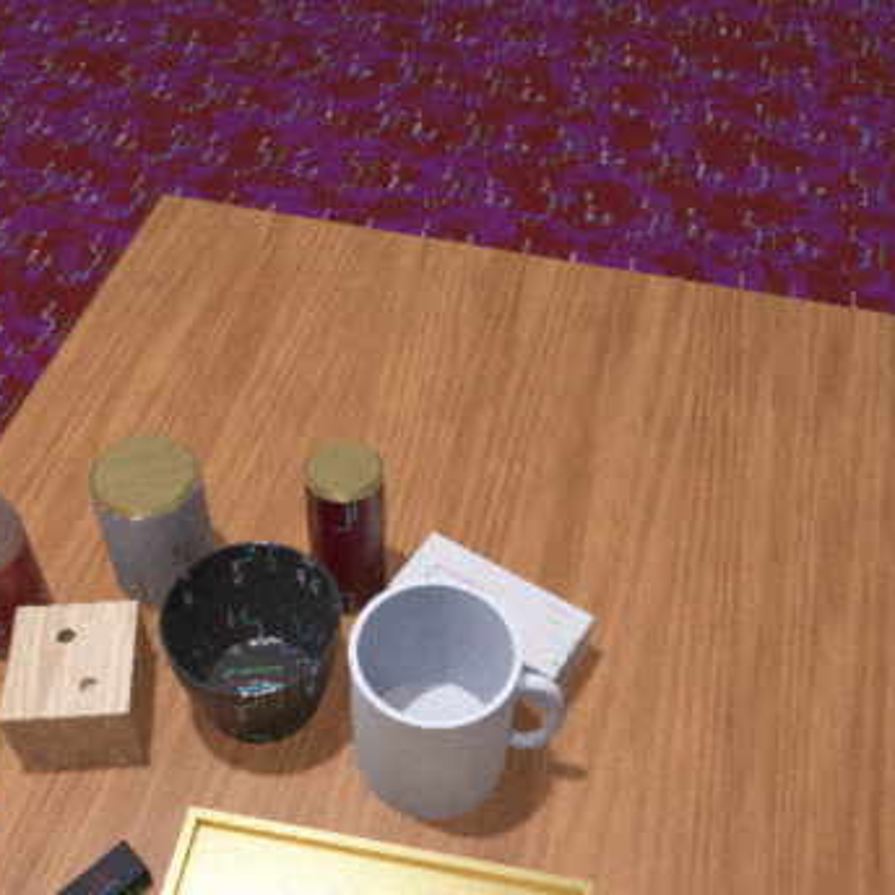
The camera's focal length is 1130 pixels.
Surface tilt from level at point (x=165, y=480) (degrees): 0
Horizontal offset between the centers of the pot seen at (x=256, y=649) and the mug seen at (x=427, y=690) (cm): 11.9
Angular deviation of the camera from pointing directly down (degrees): 42
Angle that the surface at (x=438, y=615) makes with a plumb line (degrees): 0
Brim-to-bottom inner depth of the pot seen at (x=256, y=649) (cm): 8.9
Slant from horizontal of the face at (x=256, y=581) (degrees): 81
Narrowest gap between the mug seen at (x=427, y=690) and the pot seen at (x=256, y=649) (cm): 1.4
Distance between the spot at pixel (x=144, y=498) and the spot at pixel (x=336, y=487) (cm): 12.9
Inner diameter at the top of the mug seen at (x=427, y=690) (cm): 9.0
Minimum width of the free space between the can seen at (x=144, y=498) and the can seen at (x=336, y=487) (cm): 7.1
